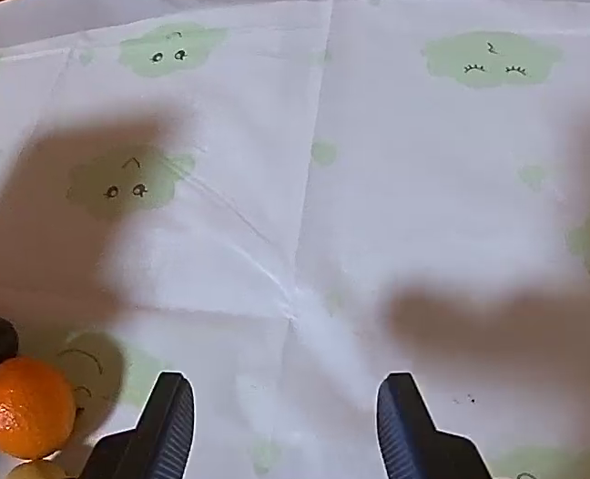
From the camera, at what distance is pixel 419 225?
0.225 m

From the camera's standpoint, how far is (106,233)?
25.1cm

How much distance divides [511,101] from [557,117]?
0.024m

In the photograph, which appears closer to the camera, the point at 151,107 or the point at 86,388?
the point at 86,388

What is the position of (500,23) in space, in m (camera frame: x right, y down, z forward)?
(0.113, -0.118, 0.277)

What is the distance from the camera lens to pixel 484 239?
0.710 feet

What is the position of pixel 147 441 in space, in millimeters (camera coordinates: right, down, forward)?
(-25, 35, 90)

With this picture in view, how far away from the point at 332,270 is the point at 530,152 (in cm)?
10.4

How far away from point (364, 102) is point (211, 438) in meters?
0.168

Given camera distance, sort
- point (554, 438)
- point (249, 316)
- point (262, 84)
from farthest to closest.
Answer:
point (262, 84)
point (249, 316)
point (554, 438)

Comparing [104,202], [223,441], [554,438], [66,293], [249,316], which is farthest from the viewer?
[104,202]

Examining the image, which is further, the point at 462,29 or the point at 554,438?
the point at 462,29

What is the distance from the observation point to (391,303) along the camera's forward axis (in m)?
0.210

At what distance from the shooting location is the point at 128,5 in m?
0.344

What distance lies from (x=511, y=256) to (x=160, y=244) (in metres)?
0.148

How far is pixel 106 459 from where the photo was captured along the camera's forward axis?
0.286 feet

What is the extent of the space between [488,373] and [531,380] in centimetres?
1.6

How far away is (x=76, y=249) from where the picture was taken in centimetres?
25.0

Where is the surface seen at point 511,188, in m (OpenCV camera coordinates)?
(0.092, -0.021, 0.226)

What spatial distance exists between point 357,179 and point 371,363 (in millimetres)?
82

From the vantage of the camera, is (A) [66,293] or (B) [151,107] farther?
(B) [151,107]

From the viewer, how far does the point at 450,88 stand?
259mm

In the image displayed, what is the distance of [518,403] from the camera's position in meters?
0.181
